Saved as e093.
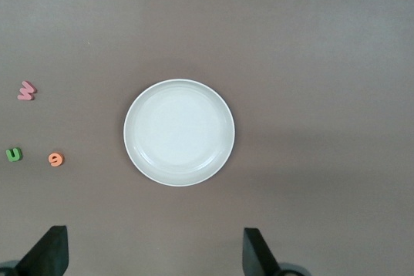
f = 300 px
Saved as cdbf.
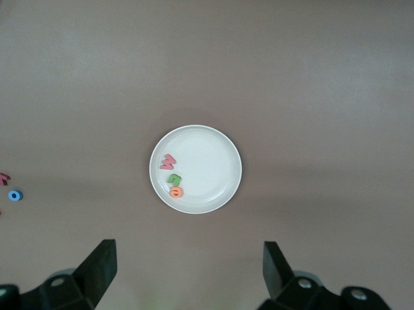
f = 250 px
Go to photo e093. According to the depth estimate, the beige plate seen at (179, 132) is twenty-two inches from the camera.
